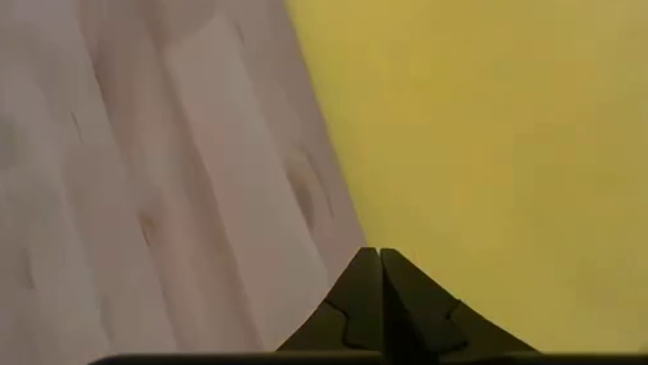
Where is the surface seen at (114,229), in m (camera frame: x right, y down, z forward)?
(-0.116, 0.026, 0.236)

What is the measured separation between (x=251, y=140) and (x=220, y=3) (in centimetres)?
7.9

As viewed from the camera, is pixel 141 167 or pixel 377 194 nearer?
pixel 377 194

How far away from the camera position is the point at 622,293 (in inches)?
5.48

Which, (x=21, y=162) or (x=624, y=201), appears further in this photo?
(x=21, y=162)

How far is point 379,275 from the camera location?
0.282 feet

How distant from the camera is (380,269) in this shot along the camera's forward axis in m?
0.089

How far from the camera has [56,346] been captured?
0.243 metres

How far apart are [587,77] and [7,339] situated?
339mm

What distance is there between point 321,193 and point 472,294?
0.077 m

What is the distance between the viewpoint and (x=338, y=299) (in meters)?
0.075

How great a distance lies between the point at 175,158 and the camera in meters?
0.225

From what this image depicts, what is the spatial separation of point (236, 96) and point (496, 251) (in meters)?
0.143

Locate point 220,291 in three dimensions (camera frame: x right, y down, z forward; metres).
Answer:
(-0.050, 0.053, 0.204)

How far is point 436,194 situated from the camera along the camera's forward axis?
0.169 metres

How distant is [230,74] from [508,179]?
0.143m

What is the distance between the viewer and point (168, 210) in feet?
0.731

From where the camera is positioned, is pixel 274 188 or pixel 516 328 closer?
pixel 516 328

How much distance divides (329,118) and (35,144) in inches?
7.89

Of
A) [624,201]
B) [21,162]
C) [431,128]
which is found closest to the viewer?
[624,201]

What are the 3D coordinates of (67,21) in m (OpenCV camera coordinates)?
(-0.162, -0.102, 0.274)

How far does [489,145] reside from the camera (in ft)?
0.535

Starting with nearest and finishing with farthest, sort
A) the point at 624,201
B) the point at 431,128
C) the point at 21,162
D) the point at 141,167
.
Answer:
the point at 624,201
the point at 431,128
the point at 141,167
the point at 21,162
